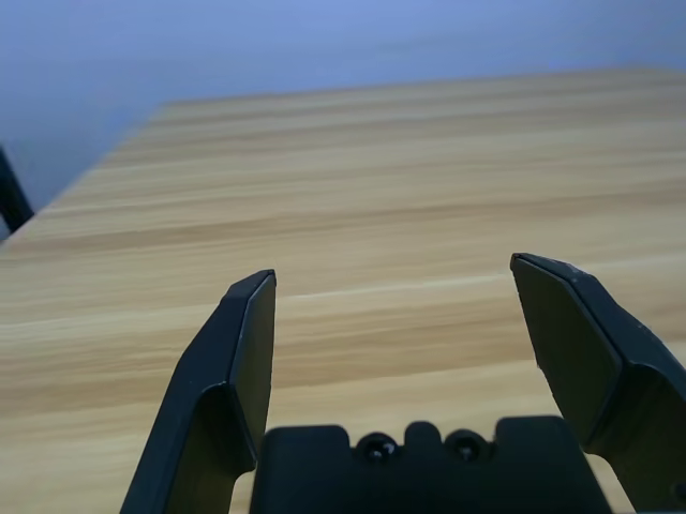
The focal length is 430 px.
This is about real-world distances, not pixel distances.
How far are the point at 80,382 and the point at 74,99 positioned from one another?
73.2cm

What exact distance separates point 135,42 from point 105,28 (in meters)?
0.05

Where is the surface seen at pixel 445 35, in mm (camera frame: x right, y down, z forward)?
(182, -399, 750)

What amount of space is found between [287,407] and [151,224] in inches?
10.00

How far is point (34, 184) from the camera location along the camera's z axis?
0.86 meters

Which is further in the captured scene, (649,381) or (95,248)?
(95,248)

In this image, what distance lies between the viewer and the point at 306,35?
0.74 meters

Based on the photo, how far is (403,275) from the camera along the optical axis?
1.040ft

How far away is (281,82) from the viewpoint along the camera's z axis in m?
0.78

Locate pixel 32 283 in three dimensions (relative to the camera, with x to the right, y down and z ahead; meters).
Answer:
(-0.247, 0.019, 0.334)

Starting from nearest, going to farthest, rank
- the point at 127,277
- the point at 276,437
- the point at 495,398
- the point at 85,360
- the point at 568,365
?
the point at 276,437
the point at 568,365
the point at 495,398
the point at 85,360
the point at 127,277

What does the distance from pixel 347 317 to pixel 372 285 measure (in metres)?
0.04

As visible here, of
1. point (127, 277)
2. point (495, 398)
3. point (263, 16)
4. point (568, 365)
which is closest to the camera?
point (568, 365)

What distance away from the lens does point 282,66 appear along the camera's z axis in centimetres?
76.8

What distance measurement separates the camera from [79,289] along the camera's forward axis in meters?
0.32

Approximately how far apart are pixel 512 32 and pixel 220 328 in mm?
849

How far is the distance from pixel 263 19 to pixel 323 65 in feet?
0.41

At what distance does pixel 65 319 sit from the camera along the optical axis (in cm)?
29.6

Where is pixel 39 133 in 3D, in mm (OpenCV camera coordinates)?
(-585, -243, 810)

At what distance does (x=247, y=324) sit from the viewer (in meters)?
0.09

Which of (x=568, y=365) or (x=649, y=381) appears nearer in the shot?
(x=649, y=381)

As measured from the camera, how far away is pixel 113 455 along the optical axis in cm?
21.1

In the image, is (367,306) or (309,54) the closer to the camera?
(367,306)
